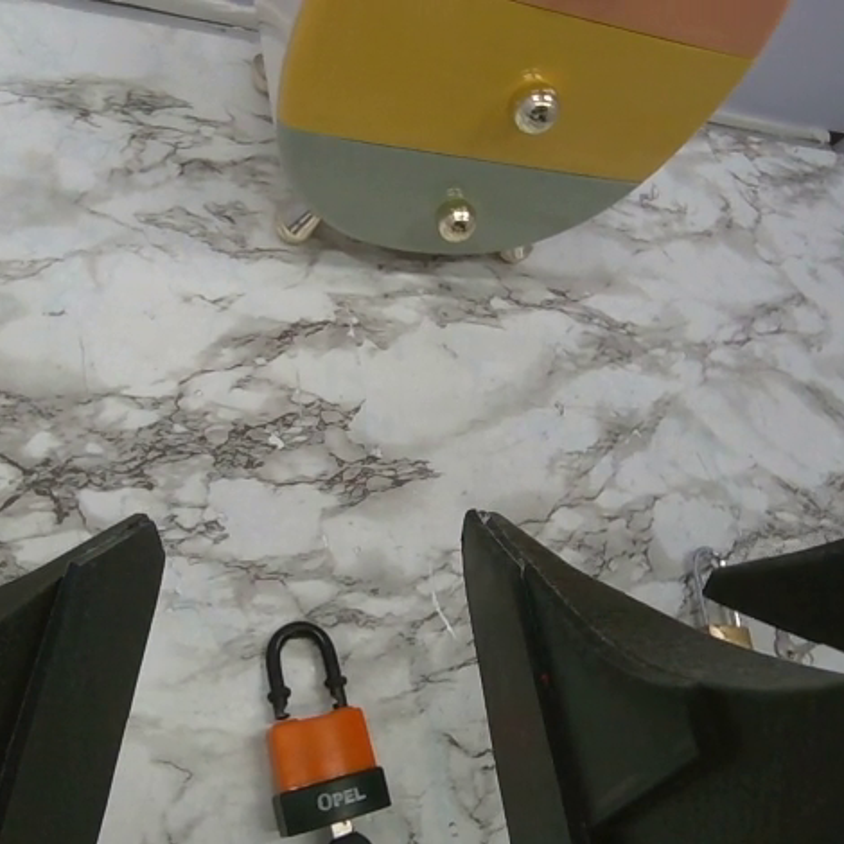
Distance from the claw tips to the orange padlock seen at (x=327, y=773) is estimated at 17.7 centimeters.
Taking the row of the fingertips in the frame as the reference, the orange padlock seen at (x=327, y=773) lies below it.
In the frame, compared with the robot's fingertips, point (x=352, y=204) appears higher.
